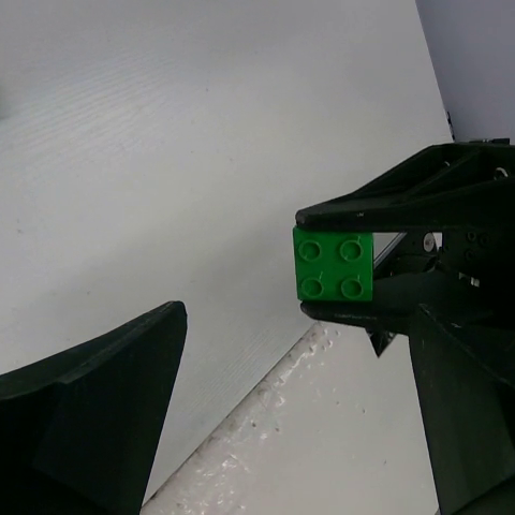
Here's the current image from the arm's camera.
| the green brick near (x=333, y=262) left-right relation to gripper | right |
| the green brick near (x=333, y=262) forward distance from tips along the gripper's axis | 2cm |
